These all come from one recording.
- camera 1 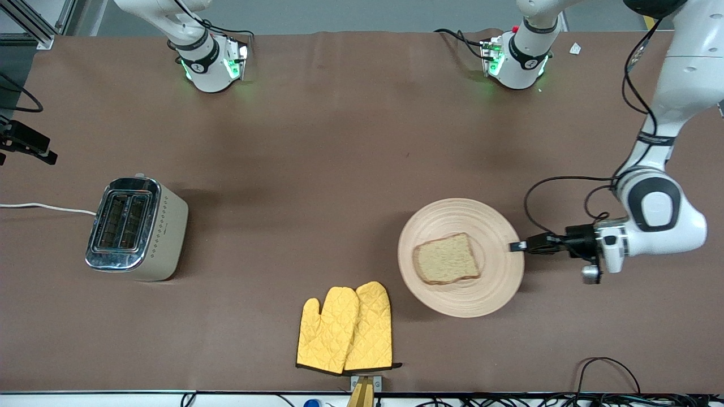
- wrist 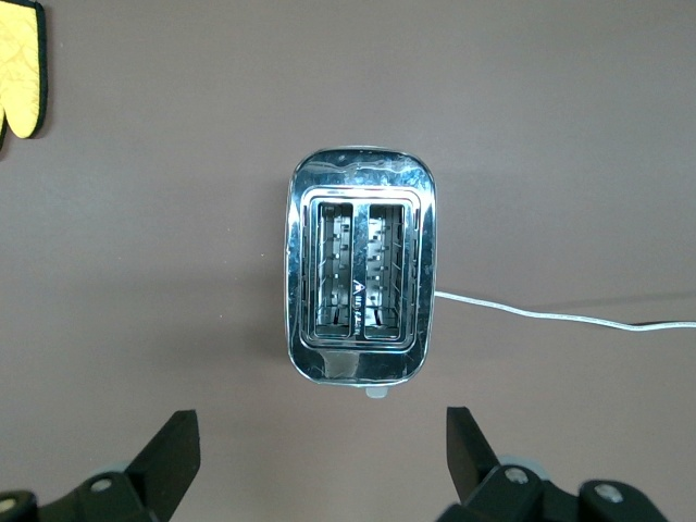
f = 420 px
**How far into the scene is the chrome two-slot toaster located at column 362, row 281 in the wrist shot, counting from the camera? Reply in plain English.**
The distance between the lens and the chrome two-slot toaster located at column 362, row 281 in the wrist shot is 17.0 in.

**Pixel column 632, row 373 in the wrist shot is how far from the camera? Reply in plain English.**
The camera is separated from pixel column 632, row 373 in the wrist shot by 24.5 in.

